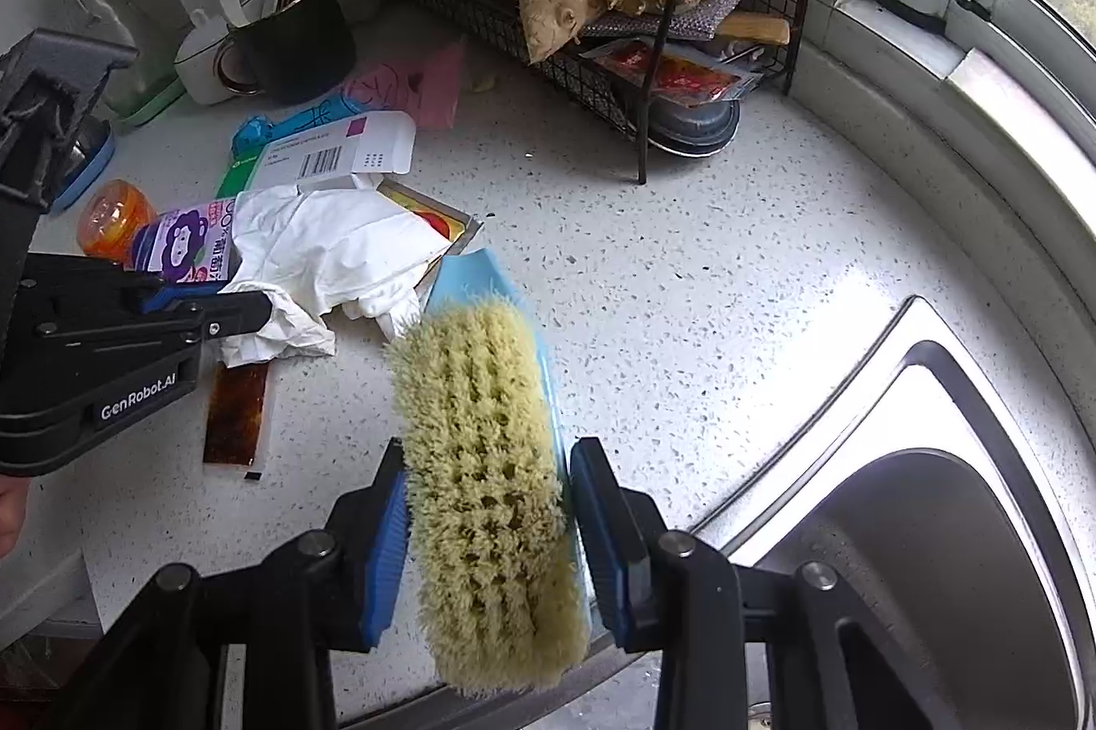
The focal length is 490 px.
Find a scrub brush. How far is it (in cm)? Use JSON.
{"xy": [503, 597], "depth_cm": 8.3}
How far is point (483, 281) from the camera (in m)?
0.142
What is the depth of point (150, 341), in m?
0.125
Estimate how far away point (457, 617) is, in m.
0.081
